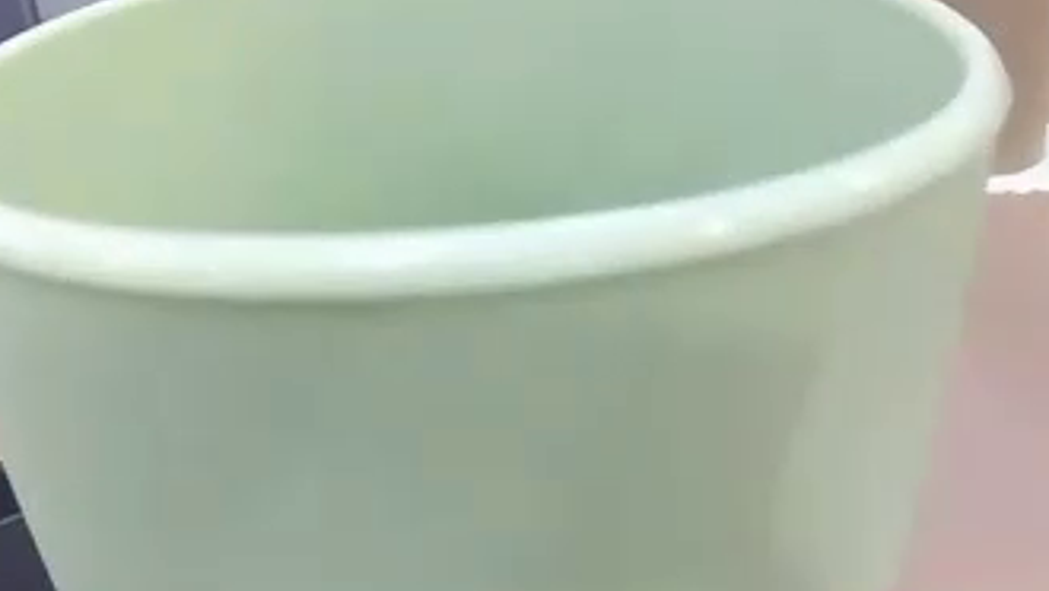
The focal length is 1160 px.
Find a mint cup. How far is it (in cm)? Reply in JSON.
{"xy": [456, 319], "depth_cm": 5.4}
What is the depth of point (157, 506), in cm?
6.3
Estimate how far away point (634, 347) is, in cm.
5.5
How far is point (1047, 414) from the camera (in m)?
0.302
